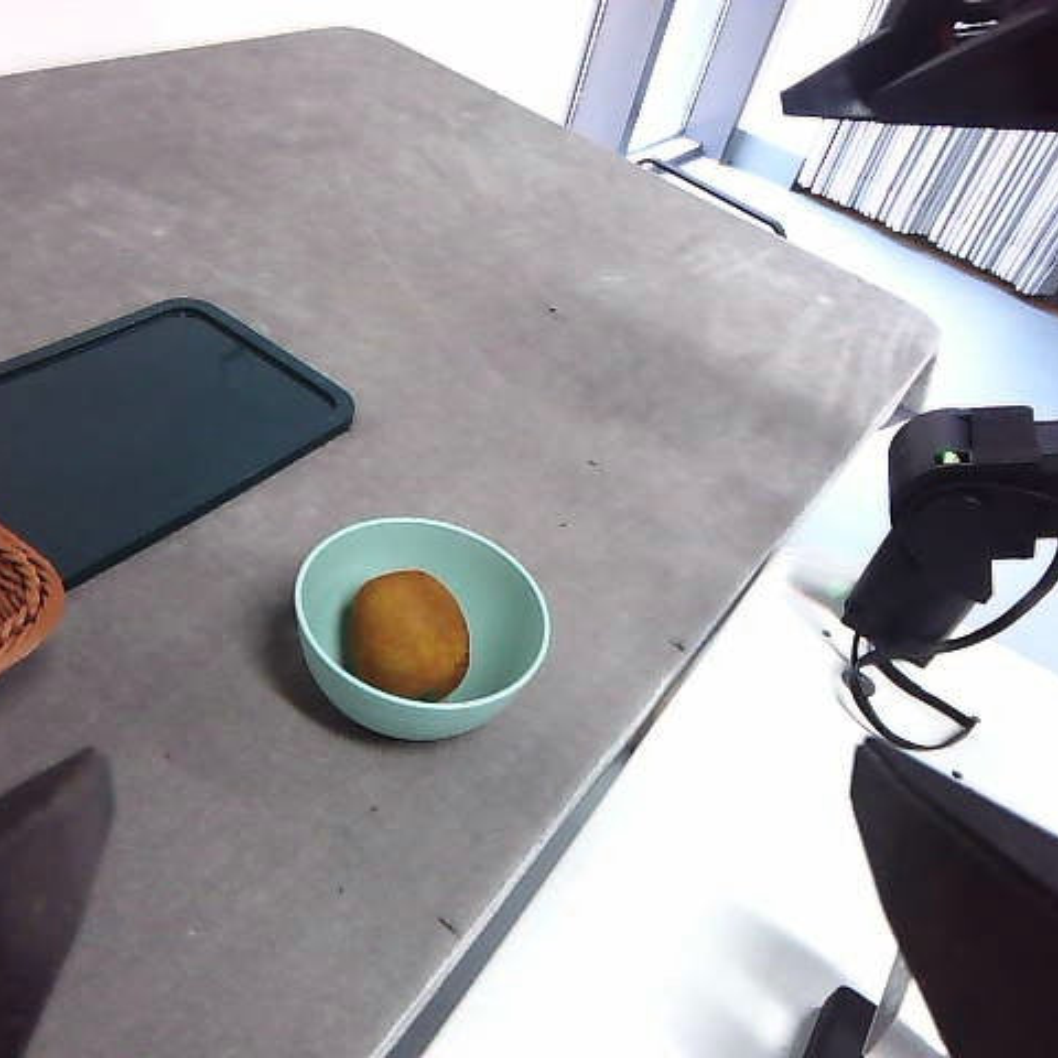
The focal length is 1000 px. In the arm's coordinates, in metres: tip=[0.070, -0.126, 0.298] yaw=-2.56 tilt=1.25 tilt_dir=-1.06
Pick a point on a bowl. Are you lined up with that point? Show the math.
Bowl: pixel (510, 600)
Where the gripper would land if lowered straight down: below the image
Gap right in the image ≈ 0.062 m
Gap up in the image ≈ 0.287 m
Image right, in the arm's axes = (cos(yaw), sin(yaw)) = (cos(-2.56), sin(-2.56)) = (-0.836, -0.549)
Image up, in the arm's axes = (-sin(yaw), cos(yaw)) = (0.549, -0.836)
Move = gap right · image right + gap up · image up = 0.062 · (-0.836, -0.549) + 0.287 · (0.549, -0.836) = (0.106, -0.274) m
New position = tip + move = (0.070, -0.126) + (0.106, -0.274) = (0.176, -0.400) m
Distance to move = √(0.106² + (-0.274)²) = 0.294 m
Lined up (within 0.02 m)? 0.294 ≥ 0.02, so no
